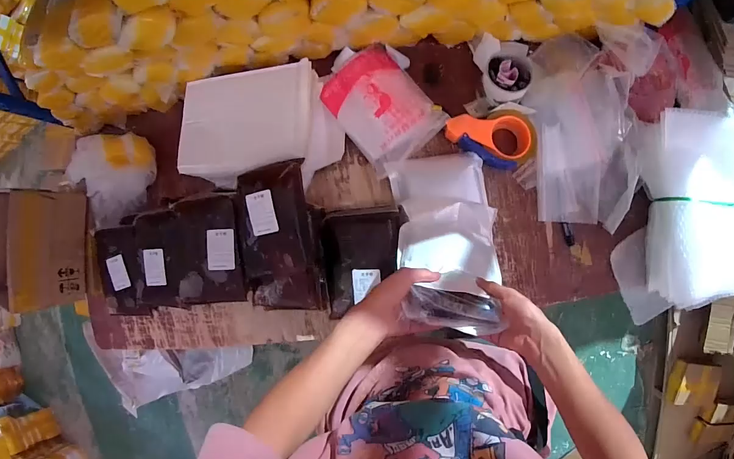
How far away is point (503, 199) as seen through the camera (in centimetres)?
67.8

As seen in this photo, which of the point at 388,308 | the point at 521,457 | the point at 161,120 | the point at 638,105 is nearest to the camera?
the point at 521,457

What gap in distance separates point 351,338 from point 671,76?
2.510 ft

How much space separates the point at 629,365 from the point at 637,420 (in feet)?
0.99

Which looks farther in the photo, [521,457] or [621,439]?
[621,439]

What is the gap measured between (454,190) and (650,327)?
4.198 feet

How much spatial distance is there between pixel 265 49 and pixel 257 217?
318 millimetres

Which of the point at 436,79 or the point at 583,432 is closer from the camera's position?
the point at 583,432

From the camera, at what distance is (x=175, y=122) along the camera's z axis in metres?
0.77

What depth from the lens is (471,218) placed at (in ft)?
2.06

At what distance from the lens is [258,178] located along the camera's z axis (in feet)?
1.94

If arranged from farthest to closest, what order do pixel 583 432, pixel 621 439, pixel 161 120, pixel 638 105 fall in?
pixel 161 120 > pixel 638 105 > pixel 583 432 > pixel 621 439

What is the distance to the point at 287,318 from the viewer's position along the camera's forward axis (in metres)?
0.72

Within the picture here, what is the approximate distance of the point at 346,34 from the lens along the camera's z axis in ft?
2.02

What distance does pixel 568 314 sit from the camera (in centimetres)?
127.1

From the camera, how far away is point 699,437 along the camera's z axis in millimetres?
1013

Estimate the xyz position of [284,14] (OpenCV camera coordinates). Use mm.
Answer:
(-146, -351, 536)

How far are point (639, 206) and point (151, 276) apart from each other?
38.00 inches

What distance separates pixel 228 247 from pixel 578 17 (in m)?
0.74

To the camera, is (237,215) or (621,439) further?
(237,215)

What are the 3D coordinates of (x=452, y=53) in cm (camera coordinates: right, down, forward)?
(16.2, -36.1, 69.0)

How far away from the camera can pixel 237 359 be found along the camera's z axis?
1.39 meters

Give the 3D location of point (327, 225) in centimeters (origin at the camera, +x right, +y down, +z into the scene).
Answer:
(-7.4, -0.8, 70.0)
